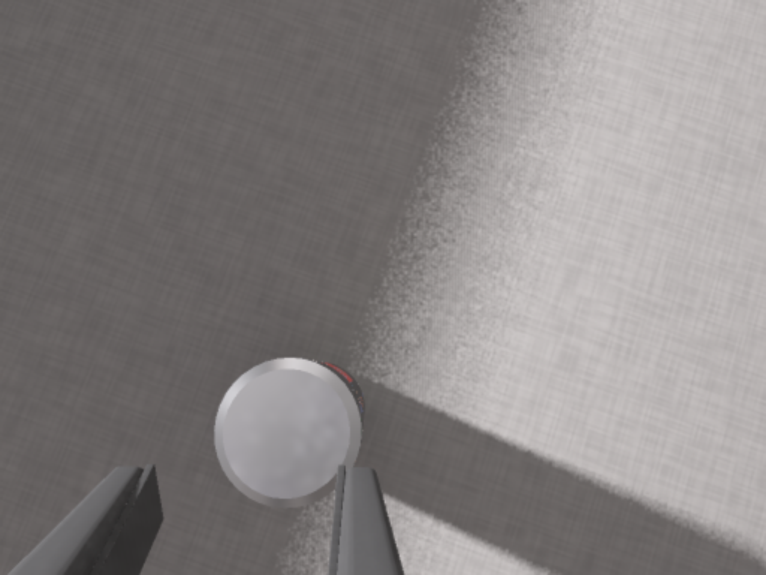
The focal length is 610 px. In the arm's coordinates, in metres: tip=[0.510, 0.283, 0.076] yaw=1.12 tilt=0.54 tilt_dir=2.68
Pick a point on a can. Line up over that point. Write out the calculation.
Can: at (289, 430)
Going straight down, the gripper lands at: (310, 429)
Error right in the picture ≈ -0.008 m
Error up in the picture ≈ 0.000 m
Picture right, in the arm's axes = (cos(yaw), sin(yaw)) = (cos(1.12), sin(1.12)) = (0.436, 0.900)
Picture up, in the arm's axes = (-sin(yaw), cos(yaw)) = (-0.900, 0.436)
Move = error right × picture right + error up × picture up = -0.008 × (0.436, 0.900) + 0.000 × (-0.900, 0.436) = (-0.003, -0.007) m
Goal = tip + move = (0.510, 0.283) + (-0.003, -0.007) = (0.507, 0.276) m
Distance to move = √((-0.003)² + (-0.007)²) = 0.008 m
Lined up before the move (within 0.02 m)? 0.008 < 0.02, so yes
